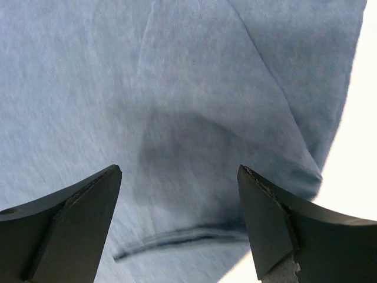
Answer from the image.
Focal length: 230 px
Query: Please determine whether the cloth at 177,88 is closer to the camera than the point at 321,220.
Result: no
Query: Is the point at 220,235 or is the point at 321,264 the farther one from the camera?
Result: the point at 220,235
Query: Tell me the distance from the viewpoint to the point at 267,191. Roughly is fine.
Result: approx. 99 mm
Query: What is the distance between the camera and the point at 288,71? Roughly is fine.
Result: approx. 137 mm
